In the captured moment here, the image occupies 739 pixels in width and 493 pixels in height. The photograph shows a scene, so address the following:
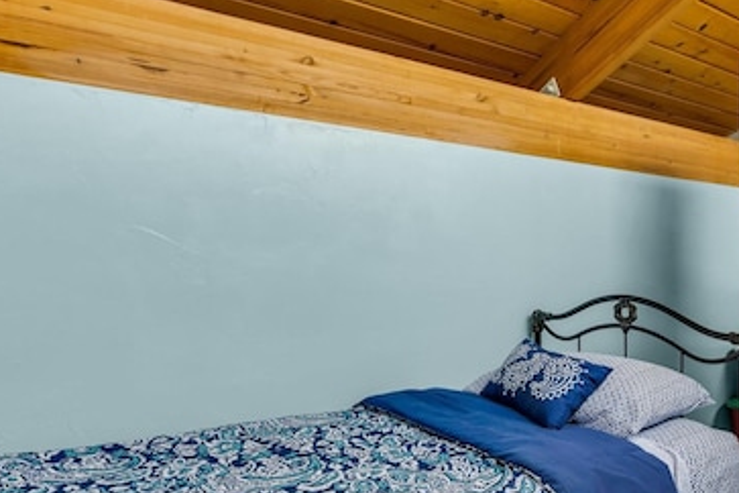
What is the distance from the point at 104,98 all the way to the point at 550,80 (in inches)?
76.8

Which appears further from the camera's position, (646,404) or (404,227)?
(404,227)

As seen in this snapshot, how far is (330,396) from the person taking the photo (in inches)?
81.3

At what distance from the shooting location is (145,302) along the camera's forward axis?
5.86 ft

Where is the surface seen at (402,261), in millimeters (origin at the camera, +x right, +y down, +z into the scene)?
(135, 66, 2211)

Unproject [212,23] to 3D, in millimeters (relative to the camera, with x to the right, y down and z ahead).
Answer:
(-487, -702, 1937)

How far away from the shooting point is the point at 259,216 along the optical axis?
1.98 m

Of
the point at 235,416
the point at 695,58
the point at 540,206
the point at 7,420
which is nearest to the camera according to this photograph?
the point at 7,420

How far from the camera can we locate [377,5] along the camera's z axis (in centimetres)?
247

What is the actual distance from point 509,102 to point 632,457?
160cm

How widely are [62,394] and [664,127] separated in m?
2.91

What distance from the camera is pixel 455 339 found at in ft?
7.58

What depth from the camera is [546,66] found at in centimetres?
287

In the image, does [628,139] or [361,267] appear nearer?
[361,267]

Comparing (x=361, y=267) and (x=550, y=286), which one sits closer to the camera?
(x=361, y=267)

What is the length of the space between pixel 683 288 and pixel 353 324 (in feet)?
6.59

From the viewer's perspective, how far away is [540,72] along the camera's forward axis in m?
2.90

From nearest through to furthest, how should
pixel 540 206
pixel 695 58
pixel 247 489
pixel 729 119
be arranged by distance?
1. pixel 247 489
2. pixel 540 206
3. pixel 695 58
4. pixel 729 119

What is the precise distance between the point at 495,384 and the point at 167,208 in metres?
1.26

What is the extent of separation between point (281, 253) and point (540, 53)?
177 cm

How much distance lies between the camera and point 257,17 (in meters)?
2.45

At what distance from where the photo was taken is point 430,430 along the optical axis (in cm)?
169

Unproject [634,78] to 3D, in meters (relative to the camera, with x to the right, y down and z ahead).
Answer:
(1.48, -0.93, 3.10)
